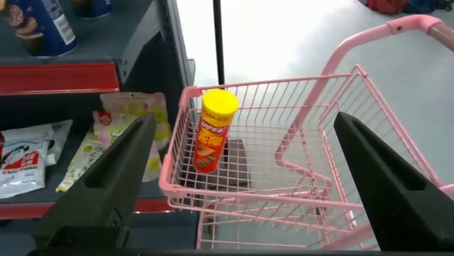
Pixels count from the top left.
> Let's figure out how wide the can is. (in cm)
6.1
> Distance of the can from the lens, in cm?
45.9
